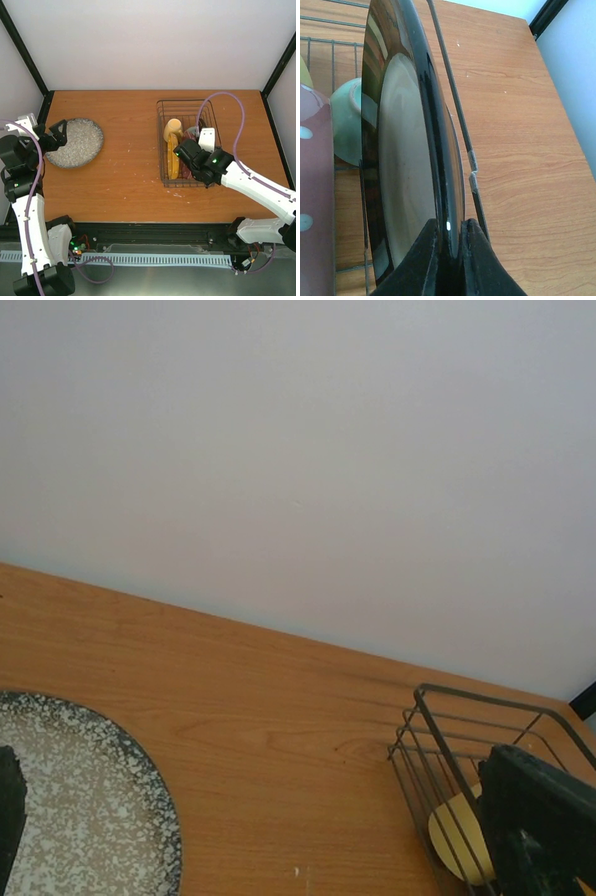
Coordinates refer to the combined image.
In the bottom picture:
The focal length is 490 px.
From the wrist camera, does the speckled plate at pixel (72, 797) show up left or right of the gripper? Reply in plain English.
=> Measured against the claw, the speckled plate at pixel (72, 797) lies left.
After going 10 cm forward, am I still short of the speckled plate at pixel (72, 797)? Reply YES or NO.
=> YES
